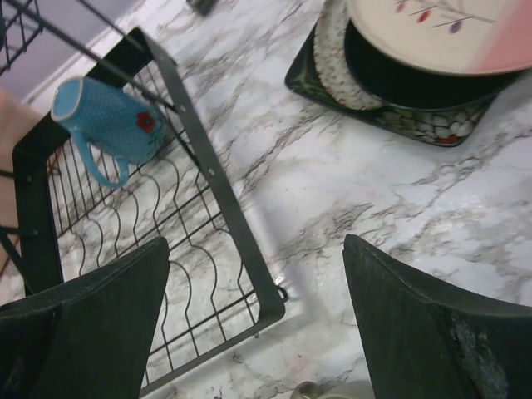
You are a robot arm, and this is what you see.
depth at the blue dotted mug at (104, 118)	35.1 centimeters
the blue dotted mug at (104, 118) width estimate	8.4 centimeters
